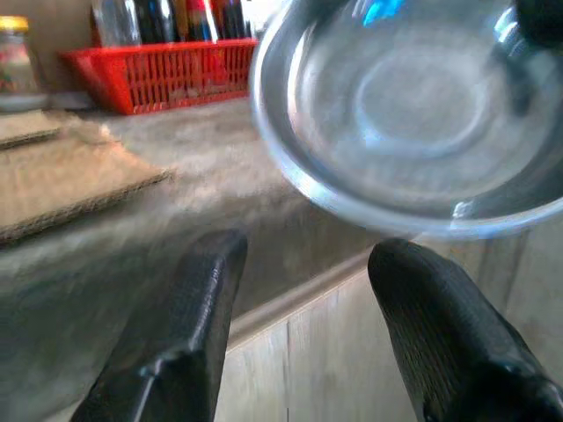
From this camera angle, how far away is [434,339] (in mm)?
66

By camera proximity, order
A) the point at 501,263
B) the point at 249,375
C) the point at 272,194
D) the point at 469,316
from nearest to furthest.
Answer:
the point at 469,316 < the point at 272,194 < the point at 249,375 < the point at 501,263

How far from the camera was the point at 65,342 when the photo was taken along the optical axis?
17.0cm

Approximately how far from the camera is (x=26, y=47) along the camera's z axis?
0.498 meters

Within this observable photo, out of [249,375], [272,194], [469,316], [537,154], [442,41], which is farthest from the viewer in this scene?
[249,375]

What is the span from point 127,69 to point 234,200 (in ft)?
1.104

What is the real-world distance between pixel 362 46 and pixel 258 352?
0.208 meters

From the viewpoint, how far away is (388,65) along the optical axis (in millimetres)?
175

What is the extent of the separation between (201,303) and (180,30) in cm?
55.8

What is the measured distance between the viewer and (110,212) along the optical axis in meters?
0.202

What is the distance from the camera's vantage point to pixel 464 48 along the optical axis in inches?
6.62

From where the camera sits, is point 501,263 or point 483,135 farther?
point 501,263

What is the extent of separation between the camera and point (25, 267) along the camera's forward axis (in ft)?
0.527

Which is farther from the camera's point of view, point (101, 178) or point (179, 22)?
point (179, 22)

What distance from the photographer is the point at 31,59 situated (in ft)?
1.655

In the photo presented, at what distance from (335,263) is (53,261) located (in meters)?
0.184

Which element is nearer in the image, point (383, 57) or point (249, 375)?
point (383, 57)

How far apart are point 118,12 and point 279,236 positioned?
40.8 centimetres

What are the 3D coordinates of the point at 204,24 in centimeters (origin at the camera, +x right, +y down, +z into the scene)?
(-11.8, -27.6, 52.3)

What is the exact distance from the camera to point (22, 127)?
0.375 meters

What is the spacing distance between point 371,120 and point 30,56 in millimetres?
546

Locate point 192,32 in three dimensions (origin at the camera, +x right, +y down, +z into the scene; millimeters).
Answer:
(-137, -264, 526)

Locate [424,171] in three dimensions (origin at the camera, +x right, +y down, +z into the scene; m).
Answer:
(0.060, -0.018, 0.156)
